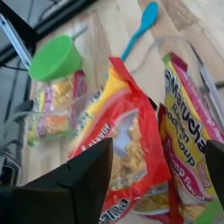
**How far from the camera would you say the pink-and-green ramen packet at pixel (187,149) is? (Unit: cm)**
Approx. 15.8 cm.

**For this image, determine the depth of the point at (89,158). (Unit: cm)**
Approx. 8.1 cm.

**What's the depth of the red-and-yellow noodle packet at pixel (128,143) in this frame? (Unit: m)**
Approx. 0.137 m.

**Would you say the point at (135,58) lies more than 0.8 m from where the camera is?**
No.

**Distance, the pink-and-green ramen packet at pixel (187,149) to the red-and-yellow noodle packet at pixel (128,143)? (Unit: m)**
Approx. 0.056 m.

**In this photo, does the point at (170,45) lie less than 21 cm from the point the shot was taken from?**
No.

